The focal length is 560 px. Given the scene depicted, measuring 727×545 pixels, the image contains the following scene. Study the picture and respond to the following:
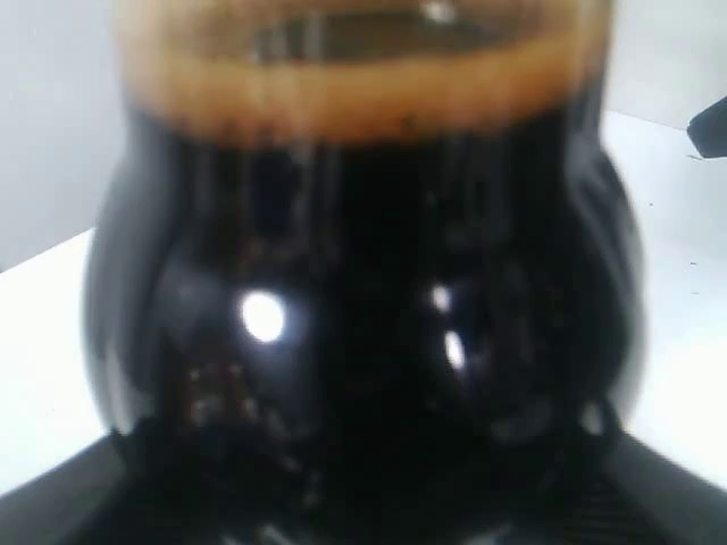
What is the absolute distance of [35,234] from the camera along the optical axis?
46.9 cm

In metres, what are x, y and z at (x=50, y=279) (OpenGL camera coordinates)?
(-0.245, -0.026, -0.445)

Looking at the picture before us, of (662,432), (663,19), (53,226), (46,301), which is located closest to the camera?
(662,432)

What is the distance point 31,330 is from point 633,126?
0.608m

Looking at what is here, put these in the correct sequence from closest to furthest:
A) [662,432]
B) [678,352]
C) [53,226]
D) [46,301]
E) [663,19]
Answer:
[662,432] < [678,352] < [46,301] < [53,226] < [663,19]

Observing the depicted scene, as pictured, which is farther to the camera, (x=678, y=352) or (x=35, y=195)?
(x=35, y=195)

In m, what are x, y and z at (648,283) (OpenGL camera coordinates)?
(0.212, -0.027, -0.418)

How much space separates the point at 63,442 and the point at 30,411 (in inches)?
1.41

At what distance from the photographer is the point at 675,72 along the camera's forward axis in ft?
1.959

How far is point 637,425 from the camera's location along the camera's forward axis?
0.323 metres

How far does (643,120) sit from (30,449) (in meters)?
0.648

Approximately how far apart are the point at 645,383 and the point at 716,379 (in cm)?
4.4

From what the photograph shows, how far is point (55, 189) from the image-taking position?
46.8cm

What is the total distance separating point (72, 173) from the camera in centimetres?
47.2

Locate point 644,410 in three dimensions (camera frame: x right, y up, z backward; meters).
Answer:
(0.165, -0.095, -0.330)

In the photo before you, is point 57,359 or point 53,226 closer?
point 57,359

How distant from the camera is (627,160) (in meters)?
0.561

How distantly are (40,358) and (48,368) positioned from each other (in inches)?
0.47

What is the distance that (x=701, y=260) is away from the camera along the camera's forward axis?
438mm

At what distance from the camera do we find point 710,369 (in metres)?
0.353

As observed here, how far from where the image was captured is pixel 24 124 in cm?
43.1

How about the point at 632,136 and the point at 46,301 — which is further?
the point at 632,136

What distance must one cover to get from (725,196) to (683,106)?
146 mm
